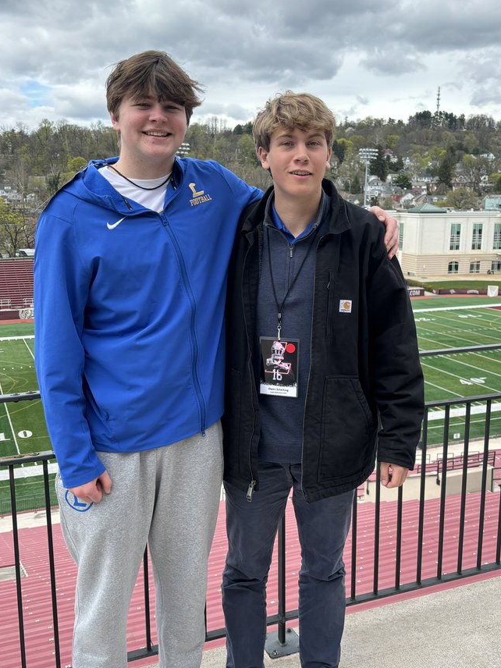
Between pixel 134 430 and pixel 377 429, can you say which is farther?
pixel 377 429

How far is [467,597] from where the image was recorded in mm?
3041

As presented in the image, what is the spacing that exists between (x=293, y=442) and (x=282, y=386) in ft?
0.60

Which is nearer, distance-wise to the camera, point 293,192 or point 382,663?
point 293,192

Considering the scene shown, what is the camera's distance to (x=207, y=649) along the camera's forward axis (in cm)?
276

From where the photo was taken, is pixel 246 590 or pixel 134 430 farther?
pixel 246 590

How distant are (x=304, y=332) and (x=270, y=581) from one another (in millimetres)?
6536

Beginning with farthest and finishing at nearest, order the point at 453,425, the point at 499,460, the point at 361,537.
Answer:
1. the point at 453,425
2. the point at 499,460
3. the point at 361,537

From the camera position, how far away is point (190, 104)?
1.91m

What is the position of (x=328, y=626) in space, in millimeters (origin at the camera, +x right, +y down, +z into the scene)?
(266, 1001, 2268)

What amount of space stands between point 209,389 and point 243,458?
25 centimetres

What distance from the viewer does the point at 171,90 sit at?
5.94ft

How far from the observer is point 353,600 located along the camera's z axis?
3.02 meters

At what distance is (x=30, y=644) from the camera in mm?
7092

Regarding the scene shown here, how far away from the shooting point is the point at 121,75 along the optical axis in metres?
1.82

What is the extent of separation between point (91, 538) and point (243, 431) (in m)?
0.53

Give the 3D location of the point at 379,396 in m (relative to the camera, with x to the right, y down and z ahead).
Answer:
(0.41, 0.20, 2.13)

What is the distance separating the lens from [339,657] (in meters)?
2.31

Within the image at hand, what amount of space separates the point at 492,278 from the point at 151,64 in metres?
52.6

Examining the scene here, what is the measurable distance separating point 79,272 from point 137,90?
51 cm

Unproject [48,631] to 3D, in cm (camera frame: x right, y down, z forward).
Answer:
(-223, 329, 734)

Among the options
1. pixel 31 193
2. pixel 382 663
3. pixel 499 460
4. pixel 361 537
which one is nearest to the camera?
pixel 382 663

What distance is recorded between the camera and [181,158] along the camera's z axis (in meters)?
2.16
